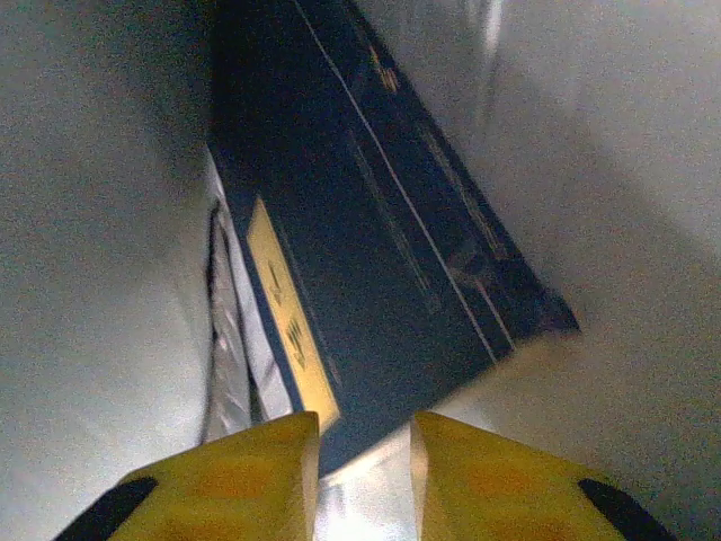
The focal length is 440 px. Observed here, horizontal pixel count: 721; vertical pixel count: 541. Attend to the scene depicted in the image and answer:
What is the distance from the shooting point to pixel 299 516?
70 millimetres

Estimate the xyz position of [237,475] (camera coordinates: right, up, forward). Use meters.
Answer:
(-0.021, -0.034, 0.071)

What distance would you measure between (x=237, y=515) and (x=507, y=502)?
0.118ft

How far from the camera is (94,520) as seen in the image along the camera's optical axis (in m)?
0.055

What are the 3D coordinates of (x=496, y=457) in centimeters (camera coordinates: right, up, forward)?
(2.1, -3.1, 7.1)

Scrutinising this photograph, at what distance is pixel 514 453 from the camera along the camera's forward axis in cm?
7.2

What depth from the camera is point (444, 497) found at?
61mm

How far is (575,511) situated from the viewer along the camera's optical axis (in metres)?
0.057

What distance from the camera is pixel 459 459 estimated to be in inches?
2.75

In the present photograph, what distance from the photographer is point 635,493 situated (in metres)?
0.065

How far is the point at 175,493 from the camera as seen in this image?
2.38 inches

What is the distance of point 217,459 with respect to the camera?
0.070m

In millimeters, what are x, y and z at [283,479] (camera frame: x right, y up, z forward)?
(-12, -31, 64)
